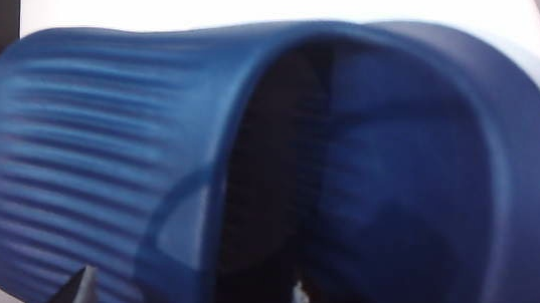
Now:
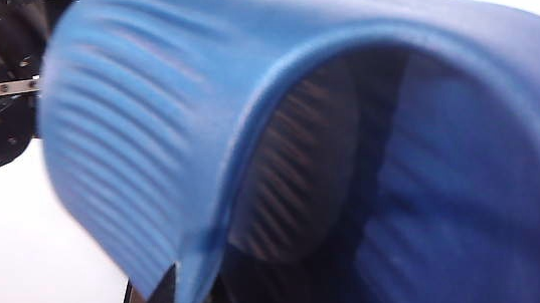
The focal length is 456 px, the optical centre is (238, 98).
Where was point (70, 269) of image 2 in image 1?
out of view
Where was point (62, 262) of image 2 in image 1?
out of view
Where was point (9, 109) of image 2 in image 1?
out of view
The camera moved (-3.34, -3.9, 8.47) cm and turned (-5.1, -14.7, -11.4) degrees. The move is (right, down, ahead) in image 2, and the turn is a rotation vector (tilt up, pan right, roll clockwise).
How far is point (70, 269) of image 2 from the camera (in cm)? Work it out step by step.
Match in image 1: out of view, so can't triangulate
Depth by eye ~ 111.1 cm
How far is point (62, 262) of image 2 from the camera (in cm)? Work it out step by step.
Match in image 1: out of view, so can't triangulate
Depth by eye ~ 110.5 cm
